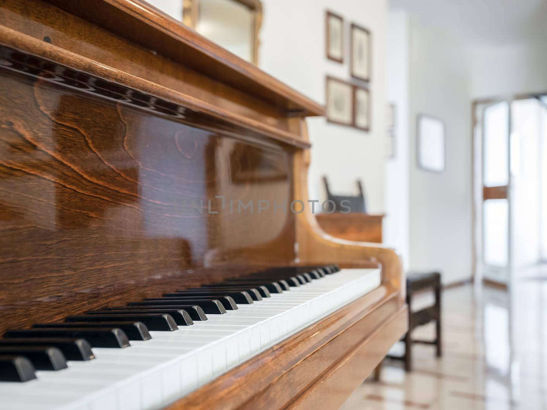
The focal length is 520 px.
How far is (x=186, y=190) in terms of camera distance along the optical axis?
42.6 inches

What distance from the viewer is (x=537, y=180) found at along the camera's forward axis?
8.42 metres

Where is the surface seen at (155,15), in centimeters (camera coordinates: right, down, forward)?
(-20, -32, 87)

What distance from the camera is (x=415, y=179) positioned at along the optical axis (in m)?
5.70

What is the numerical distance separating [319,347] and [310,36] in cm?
284

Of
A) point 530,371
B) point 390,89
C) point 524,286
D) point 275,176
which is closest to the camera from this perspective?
point 275,176

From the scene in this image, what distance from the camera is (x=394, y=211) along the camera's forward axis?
5.53m

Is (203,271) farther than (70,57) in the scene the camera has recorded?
Yes

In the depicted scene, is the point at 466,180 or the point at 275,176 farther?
the point at 466,180

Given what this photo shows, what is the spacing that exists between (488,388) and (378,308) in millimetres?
1613

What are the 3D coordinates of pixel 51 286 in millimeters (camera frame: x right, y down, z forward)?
(-310, 114, 717)

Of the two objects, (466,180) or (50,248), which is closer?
(50,248)

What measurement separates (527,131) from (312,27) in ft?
20.1

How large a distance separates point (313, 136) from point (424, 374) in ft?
5.09

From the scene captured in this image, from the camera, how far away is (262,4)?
2.88 metres

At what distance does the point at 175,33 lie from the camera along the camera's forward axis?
922 millimetres

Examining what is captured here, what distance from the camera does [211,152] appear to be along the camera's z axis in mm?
1174

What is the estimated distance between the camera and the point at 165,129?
3.28 feet

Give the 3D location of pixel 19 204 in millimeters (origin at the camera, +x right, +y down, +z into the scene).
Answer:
(-333, 0, 673)

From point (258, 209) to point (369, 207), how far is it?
2754 millimetres

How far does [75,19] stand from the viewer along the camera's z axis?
2.73 feet

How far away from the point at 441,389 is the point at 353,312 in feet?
5.64

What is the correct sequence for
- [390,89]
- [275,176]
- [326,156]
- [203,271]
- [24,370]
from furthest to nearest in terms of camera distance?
[390,89] > [326,156] > [275,176] > [203,271] > [24,370]
